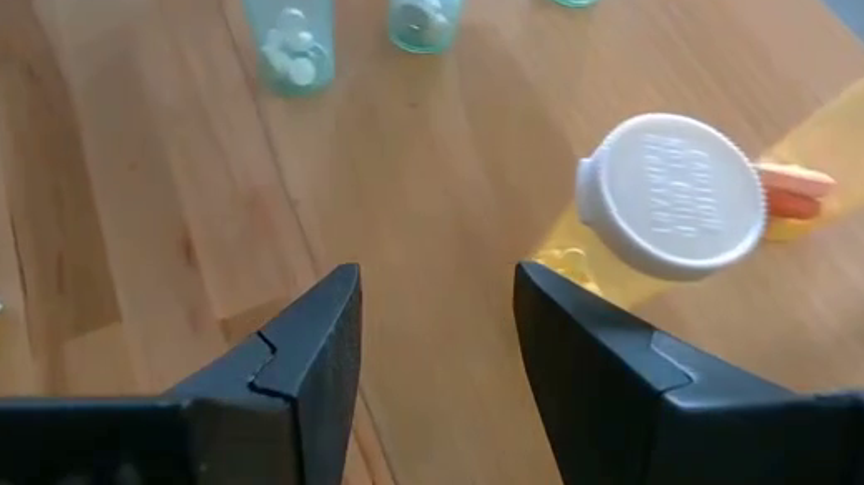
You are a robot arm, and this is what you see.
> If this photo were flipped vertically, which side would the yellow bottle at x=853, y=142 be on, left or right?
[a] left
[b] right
[b]
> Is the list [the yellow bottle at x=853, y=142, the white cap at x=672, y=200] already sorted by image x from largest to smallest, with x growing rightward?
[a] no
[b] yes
[b]
